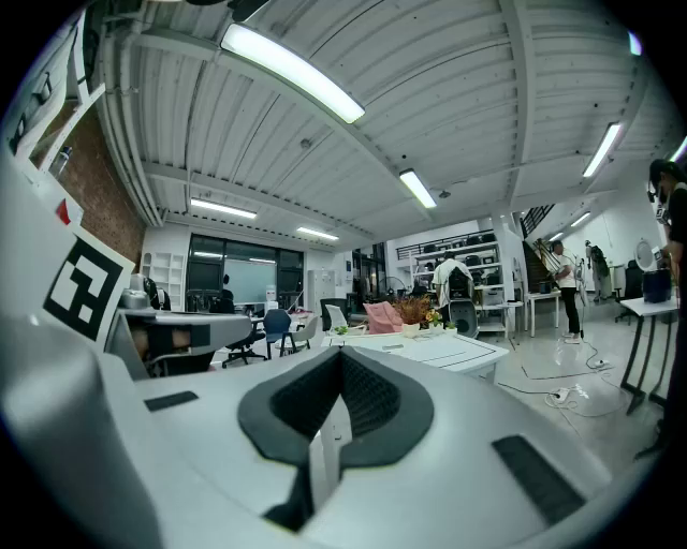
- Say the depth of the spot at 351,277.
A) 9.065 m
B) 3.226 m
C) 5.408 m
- C)
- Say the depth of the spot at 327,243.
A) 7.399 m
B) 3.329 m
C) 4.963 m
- C)
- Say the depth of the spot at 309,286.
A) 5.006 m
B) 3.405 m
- A)
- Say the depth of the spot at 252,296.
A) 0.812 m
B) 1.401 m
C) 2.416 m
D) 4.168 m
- D)
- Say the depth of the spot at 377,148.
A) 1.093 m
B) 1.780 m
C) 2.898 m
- B)
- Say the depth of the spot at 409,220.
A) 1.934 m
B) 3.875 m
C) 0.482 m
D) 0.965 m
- B)
